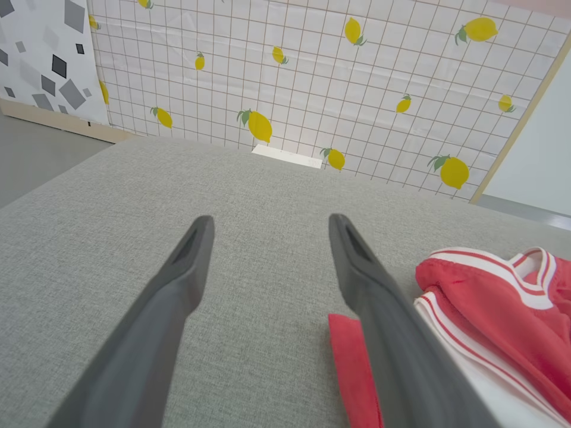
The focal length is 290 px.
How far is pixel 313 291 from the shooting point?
0.23 metres

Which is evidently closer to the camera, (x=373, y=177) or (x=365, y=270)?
(x=365, y=270)

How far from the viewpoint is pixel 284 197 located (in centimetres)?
32.4

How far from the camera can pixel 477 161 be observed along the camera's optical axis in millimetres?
829

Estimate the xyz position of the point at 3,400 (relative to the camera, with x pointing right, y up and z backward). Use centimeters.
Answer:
(-15.2, -10.2, -13.9)

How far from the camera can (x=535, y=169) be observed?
38.74 inches

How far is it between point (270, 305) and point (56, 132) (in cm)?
129.9

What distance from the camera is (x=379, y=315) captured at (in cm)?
7.0

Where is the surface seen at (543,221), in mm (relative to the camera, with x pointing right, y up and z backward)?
(923, -26, -1081)

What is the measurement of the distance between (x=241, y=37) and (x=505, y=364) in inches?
33.17

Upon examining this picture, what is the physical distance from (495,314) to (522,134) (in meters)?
1.01

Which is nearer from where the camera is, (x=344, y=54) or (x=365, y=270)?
(x=365, y=270)

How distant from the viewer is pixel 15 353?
157 mm

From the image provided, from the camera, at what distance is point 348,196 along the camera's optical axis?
35.5 centimetres

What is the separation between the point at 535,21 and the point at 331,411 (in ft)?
2.89

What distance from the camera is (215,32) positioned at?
0.75 meters

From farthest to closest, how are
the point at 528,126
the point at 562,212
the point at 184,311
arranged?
1. the point at 562,212
2. the point at 528,126
3. the point at 184,311
